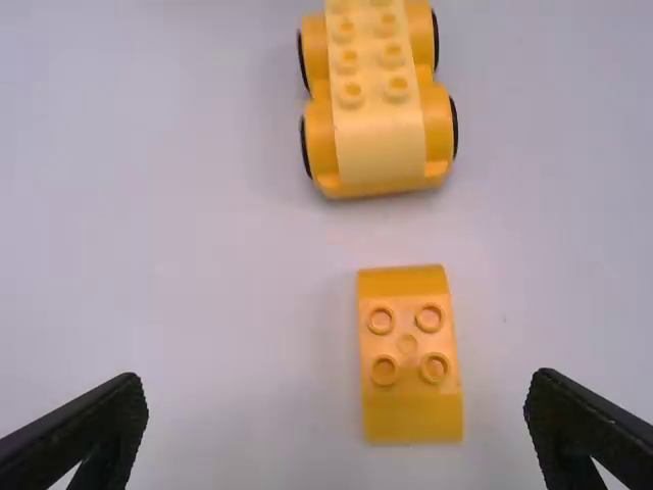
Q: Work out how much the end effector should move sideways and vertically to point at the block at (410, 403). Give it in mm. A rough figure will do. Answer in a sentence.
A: Correction is 23 mm right and 25 mm down.
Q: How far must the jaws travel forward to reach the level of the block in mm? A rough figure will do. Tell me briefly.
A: The block: 20 mm.
